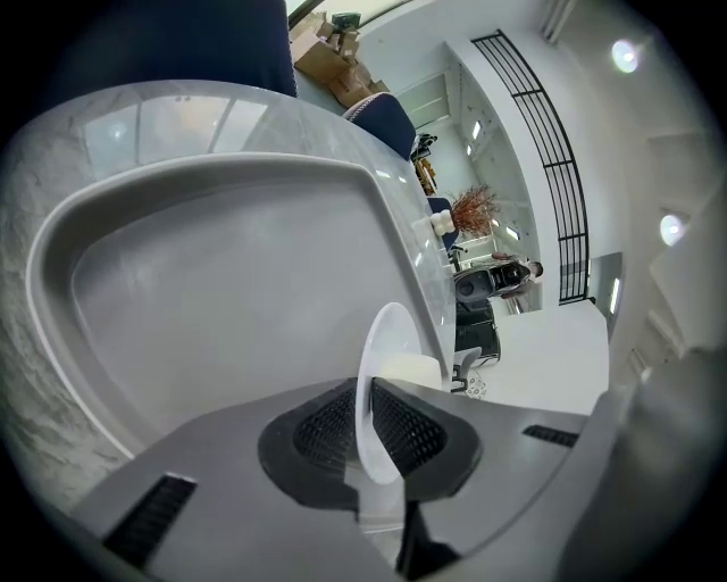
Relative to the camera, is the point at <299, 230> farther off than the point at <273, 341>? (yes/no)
yes
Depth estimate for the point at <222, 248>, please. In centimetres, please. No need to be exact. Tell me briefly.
7 cm, roughly.
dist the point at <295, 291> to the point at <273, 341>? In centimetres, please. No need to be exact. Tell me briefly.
Just about 3 cm.
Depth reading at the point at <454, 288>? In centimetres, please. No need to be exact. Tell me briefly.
78 cm, roughly.
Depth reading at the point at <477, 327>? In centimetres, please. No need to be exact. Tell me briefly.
Estimated at 274 cm.
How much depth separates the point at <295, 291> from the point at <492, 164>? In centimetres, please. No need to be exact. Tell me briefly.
Close to 342 cm.
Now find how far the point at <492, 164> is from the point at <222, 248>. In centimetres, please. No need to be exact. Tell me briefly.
Somewhere around 623 cm.
